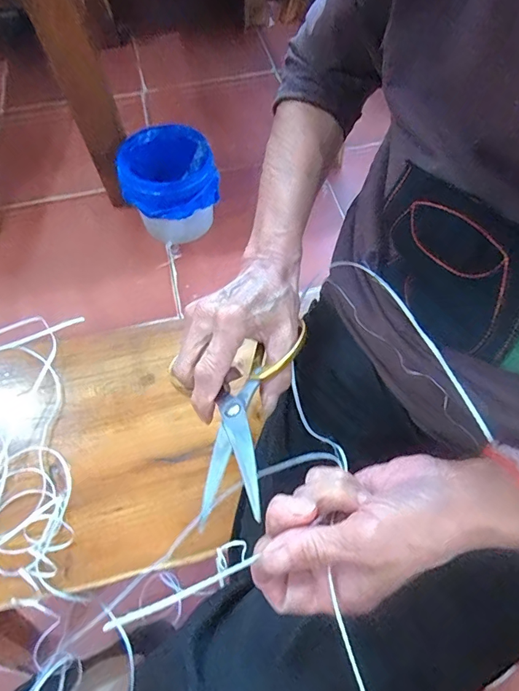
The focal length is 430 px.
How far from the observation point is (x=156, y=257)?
124.1 cm

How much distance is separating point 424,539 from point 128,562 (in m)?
0.31

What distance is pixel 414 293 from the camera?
27.2cm

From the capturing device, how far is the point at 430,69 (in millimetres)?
221

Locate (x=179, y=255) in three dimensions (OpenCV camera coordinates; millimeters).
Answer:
(-214, -241, 1142)

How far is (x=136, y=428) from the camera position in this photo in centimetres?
46.4

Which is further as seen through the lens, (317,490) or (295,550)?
(317,490)

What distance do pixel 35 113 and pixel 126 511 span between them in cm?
154.3

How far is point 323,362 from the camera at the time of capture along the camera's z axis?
0.36 m

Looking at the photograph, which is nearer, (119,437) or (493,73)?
(493,73)

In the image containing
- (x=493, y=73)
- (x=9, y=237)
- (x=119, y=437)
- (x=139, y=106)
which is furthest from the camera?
(x=139, y=106)

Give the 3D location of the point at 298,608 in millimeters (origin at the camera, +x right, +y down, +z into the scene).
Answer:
(20, 134, 220)

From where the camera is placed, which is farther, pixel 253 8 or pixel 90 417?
pixel 253 8

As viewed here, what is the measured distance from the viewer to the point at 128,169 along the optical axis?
106.2 centimetres

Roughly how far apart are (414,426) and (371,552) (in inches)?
5.39

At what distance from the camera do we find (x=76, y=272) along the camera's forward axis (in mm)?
1164

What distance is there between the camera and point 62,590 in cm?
39.3

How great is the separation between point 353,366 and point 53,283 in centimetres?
101.6

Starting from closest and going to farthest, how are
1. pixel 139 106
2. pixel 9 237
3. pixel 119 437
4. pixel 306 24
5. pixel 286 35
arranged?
pixel 306 24, pixel 119 437, pixel 9 237, pixel 139 106, pixel 286 35

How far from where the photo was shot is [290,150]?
34.2 centimetres

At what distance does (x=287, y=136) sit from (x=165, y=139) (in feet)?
2.80

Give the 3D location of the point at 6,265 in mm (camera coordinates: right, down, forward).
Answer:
(-662, -210, 1115)

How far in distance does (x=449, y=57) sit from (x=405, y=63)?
27 millimetres
